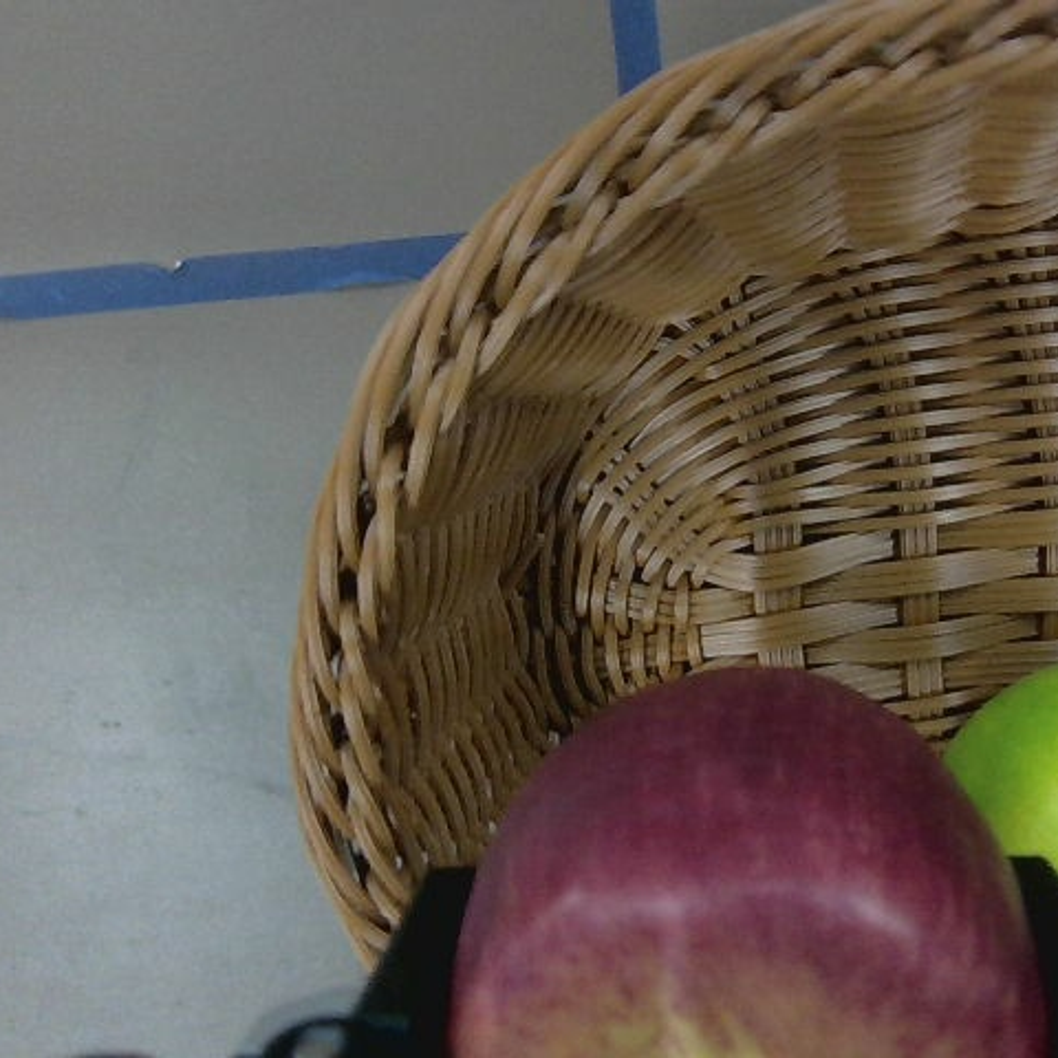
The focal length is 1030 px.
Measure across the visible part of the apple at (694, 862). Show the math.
Real size ≈ 6.6 cm
Edges: (481, 862), (1008, 862)
Size in pixels = 1008 - 481 = 527 px
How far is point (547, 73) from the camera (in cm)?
22.4
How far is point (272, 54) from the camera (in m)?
0.220
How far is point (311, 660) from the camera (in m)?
0.179
